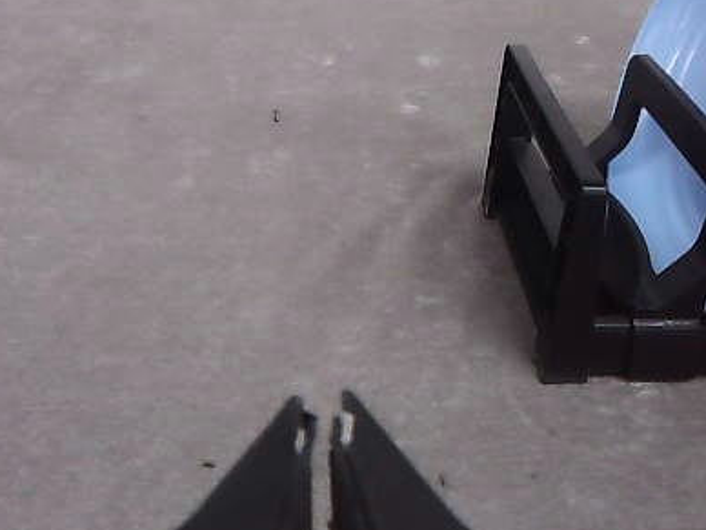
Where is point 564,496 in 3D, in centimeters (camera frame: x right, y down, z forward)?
(6.4, 7.0, 25.7)

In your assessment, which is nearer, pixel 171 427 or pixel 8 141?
pixel 171 427

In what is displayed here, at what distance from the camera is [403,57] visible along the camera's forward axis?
0.535 meters

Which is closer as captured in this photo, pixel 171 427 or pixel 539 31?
pixel 171 427

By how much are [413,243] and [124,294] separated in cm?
12.5

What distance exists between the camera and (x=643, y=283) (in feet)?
0.985

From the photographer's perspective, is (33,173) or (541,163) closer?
(541,163)

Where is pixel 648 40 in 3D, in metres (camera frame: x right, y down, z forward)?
(0.134, -0.102, 0.377)

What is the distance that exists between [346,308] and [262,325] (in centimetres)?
3.4

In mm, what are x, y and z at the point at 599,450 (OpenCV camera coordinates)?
(79, 59, 272)

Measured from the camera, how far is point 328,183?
0.404 m

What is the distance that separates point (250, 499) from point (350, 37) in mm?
506

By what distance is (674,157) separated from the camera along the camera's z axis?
0.360 metres

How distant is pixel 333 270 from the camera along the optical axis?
0.346 m

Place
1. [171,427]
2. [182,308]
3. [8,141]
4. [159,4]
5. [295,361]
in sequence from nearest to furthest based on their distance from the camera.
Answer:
[171,427]
[295,361]
[182,308]
[8,141]
[159,4]

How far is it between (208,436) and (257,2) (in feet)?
1.416

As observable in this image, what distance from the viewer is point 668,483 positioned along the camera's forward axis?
0.262 meters

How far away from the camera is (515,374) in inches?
11.77

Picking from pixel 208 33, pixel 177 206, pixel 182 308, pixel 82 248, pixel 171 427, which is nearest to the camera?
pixel 171 427

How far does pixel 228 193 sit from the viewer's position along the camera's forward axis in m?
0.394

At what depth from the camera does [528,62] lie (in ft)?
1.091

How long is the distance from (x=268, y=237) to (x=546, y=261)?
0.130m

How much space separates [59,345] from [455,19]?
0.402 m
